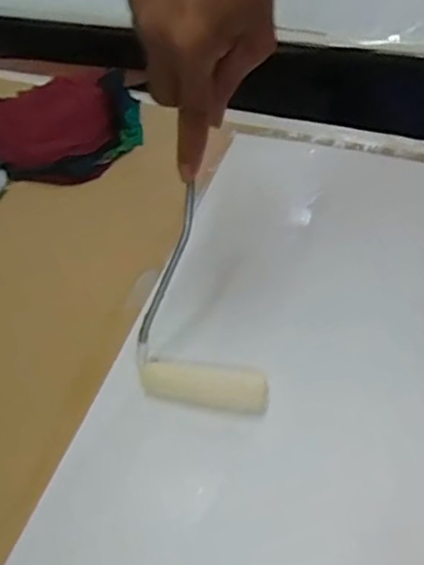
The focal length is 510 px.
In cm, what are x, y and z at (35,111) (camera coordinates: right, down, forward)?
(-21.3, -19.8, 67.5)

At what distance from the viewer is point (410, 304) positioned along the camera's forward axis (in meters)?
0.57

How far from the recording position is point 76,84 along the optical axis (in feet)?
2.31

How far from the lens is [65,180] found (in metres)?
0.59

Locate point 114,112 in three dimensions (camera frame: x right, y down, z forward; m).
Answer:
(-0.112, -0.187, 0.641)

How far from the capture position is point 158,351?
0.43 m

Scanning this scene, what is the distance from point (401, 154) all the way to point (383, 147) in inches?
0.96

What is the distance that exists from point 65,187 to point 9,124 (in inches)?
5.21

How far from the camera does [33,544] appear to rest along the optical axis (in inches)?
12.74

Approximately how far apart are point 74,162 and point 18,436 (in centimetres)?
32.8

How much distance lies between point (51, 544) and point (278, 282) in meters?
0.32

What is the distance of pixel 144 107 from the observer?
68.3cm

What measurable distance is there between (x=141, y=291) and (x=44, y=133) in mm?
269

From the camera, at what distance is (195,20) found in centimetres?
33.2

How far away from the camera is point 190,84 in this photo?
13.73 inches

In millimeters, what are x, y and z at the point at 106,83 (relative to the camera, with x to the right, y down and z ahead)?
(-124, -226, 663)

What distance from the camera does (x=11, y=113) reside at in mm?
680
